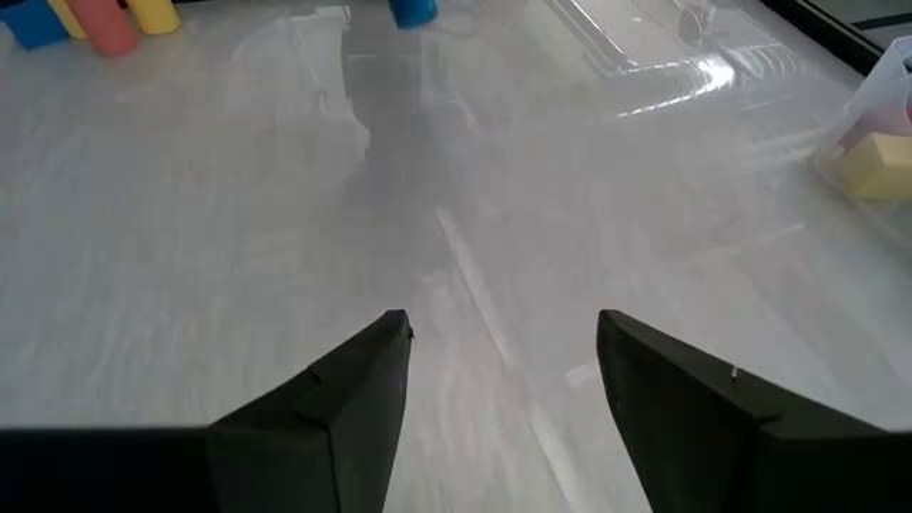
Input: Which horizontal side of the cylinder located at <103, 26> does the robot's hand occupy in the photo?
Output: right
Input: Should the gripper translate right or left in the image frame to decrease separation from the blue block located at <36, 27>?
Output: left
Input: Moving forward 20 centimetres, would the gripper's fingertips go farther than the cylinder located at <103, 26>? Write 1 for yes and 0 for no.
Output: 0
